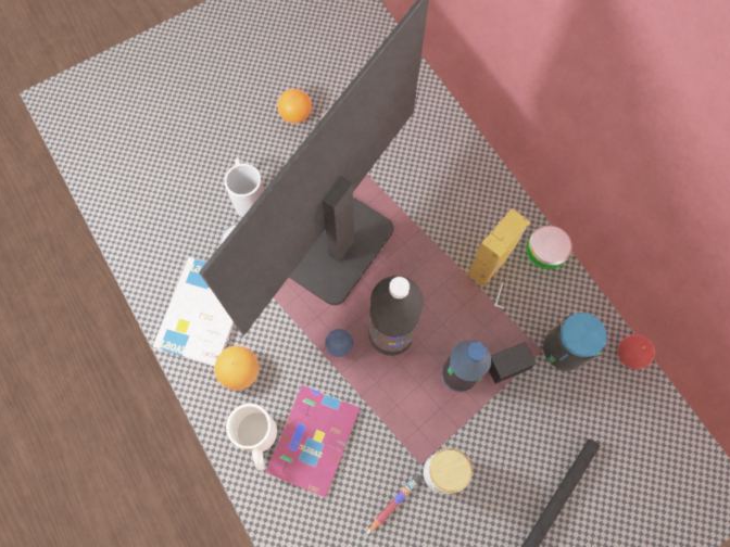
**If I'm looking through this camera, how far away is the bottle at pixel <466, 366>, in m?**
I'd say 1.17 meters.

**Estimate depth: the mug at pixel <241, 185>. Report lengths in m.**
Approximately 1.43 meters.

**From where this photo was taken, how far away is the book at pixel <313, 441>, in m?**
Looks like 1.29 meters.

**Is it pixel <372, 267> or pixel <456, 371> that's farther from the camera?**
It would be pixel <372, 267>.

